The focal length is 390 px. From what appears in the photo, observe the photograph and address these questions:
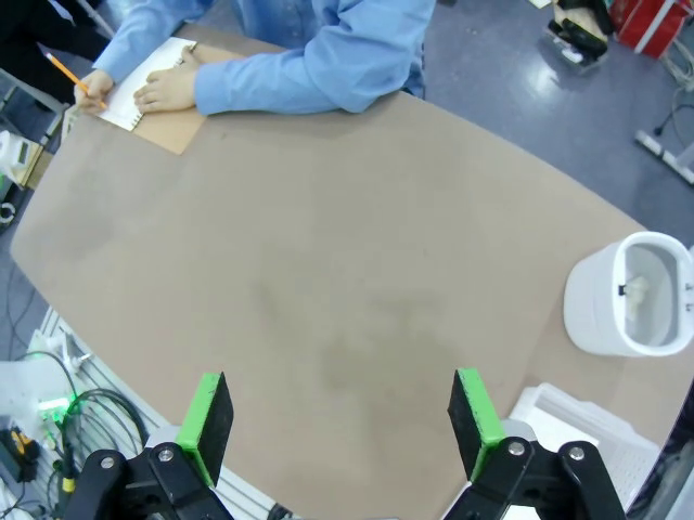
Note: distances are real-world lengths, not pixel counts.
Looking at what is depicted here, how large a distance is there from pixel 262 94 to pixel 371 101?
157mm

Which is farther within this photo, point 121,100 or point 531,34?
point 531,34

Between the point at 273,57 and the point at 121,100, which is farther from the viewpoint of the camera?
the point at 121,100

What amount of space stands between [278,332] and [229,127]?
1.080 ft

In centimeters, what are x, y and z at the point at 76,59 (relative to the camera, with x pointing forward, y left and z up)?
(177.3, 169.2, 130.7)

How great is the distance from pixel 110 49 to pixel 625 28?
2.199 m

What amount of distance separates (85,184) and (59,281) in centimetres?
18.3

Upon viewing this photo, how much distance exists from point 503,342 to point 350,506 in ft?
0.966

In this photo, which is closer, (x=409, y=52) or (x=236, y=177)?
(x=409, y=52)

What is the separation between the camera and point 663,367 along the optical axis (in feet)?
1.409

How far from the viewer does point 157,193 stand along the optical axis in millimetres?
572

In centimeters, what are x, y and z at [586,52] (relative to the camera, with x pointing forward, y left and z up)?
(136.9, -108.5, 98.9)

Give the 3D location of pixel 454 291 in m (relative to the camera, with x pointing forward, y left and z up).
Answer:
(0.491, -0.136, -0.029)

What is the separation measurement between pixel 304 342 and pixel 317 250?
0.403 feet

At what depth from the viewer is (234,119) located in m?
0.578

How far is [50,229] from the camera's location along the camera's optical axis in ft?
1.960

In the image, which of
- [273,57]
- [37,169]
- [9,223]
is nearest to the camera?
[273,57]

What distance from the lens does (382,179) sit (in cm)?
53.0

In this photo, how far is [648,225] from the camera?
132.0 cm

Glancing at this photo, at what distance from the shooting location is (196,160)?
57.3 centimetres

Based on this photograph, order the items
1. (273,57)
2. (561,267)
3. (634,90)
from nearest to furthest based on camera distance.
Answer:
1. (561,267)
2. (273,57)
3. (634,90)

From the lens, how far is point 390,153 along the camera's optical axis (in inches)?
21.07

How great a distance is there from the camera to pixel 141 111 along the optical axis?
23.43 inches
